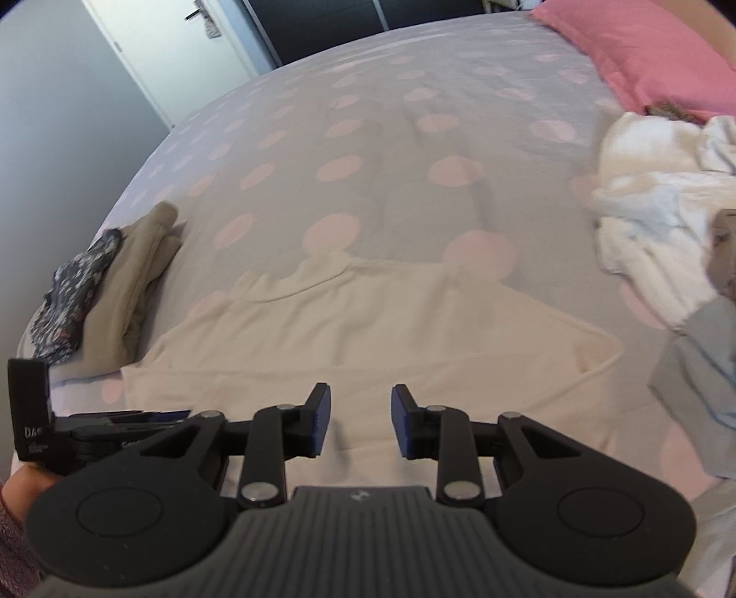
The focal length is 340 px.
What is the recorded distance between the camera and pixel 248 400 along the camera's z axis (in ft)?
1.013

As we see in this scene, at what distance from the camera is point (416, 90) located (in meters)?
0.595

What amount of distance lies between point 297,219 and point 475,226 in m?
0.235

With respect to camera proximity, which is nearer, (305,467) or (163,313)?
(305,467)

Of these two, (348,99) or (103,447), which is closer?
(103,447)

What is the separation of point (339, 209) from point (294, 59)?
2.170 metres

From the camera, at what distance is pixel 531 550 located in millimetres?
39

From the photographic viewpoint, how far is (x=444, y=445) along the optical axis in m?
0.075

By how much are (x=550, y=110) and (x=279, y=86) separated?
0.853 metres

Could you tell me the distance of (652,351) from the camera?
0.698 feet

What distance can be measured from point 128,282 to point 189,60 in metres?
2.318

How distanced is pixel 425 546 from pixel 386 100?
28.54 inches

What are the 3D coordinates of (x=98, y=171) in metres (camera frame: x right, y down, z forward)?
(-1.612, -0.851, 1.525)

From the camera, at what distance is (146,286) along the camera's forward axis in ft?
1.505

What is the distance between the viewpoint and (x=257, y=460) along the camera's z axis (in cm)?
6.7

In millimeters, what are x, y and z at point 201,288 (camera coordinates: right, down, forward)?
(-221, -31, 442)

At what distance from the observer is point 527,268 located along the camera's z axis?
300mm

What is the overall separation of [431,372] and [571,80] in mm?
653

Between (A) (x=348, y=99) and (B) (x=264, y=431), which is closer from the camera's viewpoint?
(B) (x=264, y=431)

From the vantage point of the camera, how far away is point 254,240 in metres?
0.459

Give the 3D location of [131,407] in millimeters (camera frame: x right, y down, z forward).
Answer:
(-282, 118, 344)

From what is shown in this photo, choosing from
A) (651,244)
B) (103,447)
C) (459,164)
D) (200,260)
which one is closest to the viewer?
(103,447)

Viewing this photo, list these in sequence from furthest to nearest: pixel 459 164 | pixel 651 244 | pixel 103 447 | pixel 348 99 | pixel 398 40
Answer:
pixel 398 40, pixel 348 99, pixel 459 164, pixel 651 244, pixel 103 447
